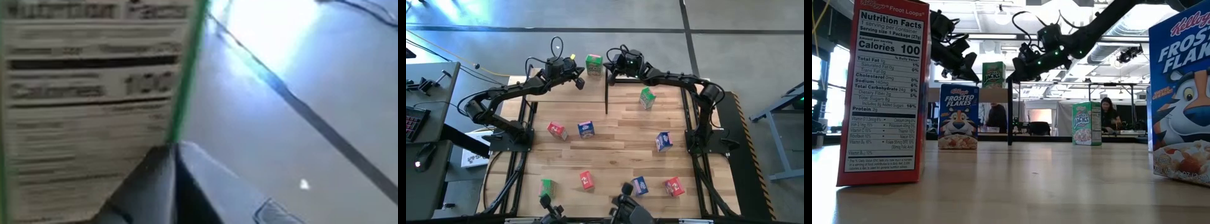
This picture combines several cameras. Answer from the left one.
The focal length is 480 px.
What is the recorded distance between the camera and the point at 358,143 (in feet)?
6.211

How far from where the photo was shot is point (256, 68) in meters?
2.180

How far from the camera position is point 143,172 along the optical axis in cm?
8.6

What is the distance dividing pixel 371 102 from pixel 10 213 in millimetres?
2171

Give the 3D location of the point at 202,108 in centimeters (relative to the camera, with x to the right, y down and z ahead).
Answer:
(0.7, -1.7, 187.9)

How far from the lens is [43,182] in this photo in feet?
0.347

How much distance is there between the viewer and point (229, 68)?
7.020 feet

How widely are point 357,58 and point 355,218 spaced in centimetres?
104.9

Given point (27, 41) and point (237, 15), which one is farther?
point (237, 15)

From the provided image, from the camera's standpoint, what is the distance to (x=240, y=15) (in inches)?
100.58

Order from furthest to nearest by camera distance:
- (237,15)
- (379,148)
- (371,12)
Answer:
1. (371,12)
2. (237,15)
3. (379,148)

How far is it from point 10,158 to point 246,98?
1.902 metres

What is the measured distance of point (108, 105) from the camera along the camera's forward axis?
9.8 centimetres

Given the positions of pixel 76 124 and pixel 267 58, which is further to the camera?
pixel 267 58

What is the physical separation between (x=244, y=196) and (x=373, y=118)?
2.081 m

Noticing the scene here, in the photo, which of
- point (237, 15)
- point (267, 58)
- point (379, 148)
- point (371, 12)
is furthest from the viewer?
point (371, 12)

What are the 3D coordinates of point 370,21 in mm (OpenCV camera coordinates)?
(939, -509, 2780)

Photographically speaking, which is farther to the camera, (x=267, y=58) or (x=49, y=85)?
(x=267, y=58)

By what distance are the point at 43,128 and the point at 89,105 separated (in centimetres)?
1.1

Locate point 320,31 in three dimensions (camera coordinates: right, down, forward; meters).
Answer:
(0.617, -0.420, 2.560)

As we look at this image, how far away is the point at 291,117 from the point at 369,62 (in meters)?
0.689

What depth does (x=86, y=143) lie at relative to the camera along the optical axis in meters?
0.103

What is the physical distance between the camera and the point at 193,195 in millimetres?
83
